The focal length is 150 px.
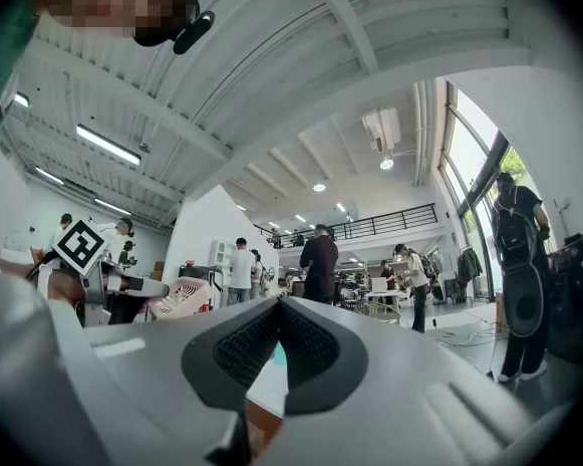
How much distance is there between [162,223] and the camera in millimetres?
3908

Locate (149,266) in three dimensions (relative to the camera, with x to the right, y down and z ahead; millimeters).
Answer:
(-4714, 1211, 3825)

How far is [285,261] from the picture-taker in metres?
8.324

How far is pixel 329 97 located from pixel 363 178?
20.808 ft

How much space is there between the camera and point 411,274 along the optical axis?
2.119 m

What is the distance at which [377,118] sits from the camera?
3.357m

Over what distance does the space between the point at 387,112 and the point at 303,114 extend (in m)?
3.891

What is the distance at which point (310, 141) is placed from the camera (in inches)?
204.05

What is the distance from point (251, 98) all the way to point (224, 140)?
70.0cm

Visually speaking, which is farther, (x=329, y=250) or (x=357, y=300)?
(x=357, y=300)

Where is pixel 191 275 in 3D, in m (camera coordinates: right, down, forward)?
(-1.627, 0.723, 2.158)

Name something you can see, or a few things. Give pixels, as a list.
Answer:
- pink basket [176, 299]

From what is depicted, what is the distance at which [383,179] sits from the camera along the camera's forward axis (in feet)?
19.448

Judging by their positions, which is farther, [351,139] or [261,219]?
[261,219]

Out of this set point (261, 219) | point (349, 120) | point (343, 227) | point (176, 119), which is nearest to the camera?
point (176, 119)

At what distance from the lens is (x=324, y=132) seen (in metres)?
4.785

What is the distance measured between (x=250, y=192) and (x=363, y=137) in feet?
19.545

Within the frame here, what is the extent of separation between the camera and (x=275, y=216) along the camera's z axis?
8.899 metres
